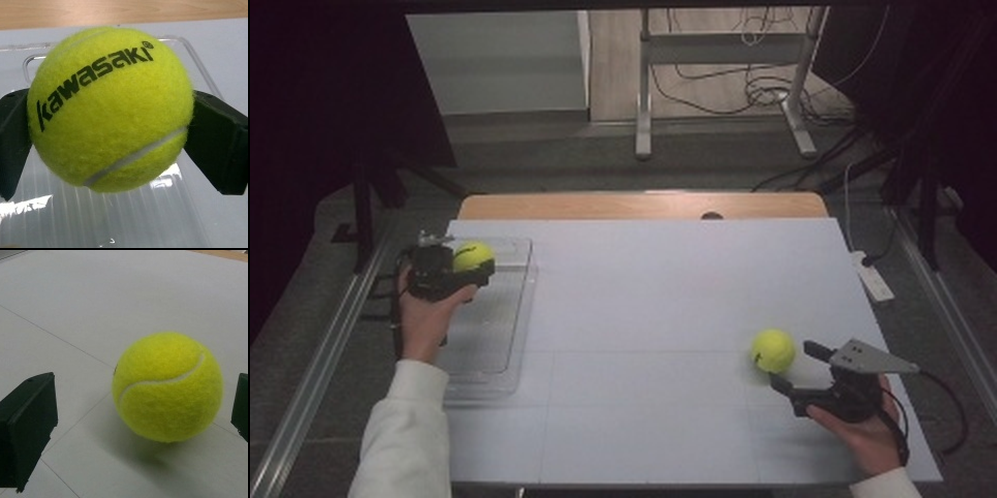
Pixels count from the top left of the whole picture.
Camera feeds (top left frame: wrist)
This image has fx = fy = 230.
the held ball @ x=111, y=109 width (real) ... 5 centimetres
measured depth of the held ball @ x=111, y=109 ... 6 centimetres
